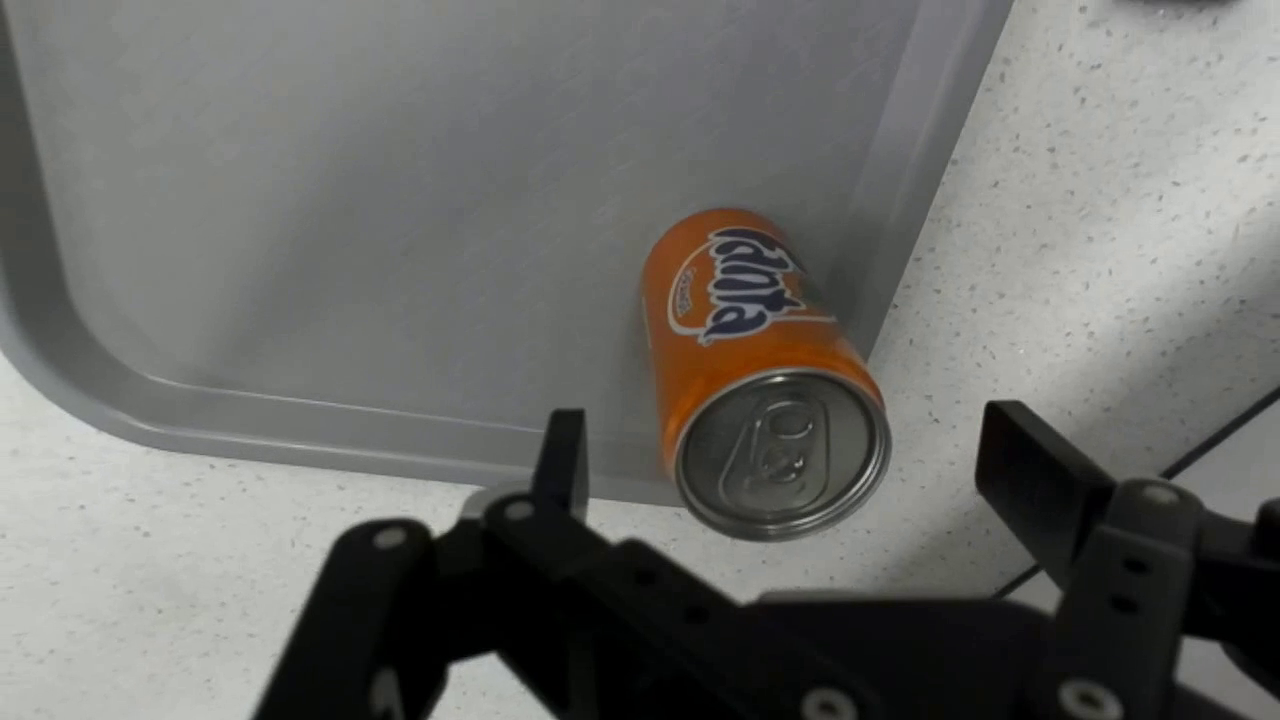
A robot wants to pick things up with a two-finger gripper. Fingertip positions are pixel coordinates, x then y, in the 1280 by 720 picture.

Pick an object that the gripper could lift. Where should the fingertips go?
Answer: [[630, 432], [896, 349]]

